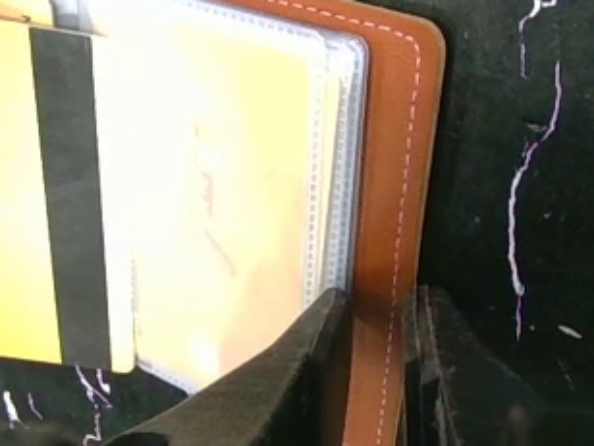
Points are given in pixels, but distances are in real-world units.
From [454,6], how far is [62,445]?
0.10 m

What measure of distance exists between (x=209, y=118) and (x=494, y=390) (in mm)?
81

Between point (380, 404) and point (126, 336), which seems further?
point (126, 336)

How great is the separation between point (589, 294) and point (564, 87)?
0.04 metres

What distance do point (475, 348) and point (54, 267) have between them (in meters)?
0.11

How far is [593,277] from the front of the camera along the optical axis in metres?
0.13

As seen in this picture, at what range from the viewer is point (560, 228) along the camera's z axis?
0.13 m

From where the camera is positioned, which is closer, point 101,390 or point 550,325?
point 550,325

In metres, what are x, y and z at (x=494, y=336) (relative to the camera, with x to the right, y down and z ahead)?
(0.039, 0.022, 0.145)

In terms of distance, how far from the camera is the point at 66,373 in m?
0.23

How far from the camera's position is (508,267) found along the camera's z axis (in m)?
0.14

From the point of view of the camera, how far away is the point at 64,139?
0.17m

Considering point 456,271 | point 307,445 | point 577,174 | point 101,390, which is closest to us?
point 307,445

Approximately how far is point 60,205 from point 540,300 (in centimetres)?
10.6

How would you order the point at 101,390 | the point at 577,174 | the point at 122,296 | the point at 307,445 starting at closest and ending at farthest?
the point at 307,445 < the point at 577,174 < the point at 122,296 < the point at 101,390

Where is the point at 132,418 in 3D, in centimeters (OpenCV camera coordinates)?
(-4.6, 5.5, 22.5)

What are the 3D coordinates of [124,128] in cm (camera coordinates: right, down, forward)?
(-3.4, -1.9, 16.0)

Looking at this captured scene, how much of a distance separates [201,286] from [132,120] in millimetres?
37

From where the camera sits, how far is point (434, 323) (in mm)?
120

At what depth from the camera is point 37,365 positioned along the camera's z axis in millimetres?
240

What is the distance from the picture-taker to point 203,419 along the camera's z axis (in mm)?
85

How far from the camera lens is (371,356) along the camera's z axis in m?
0.16
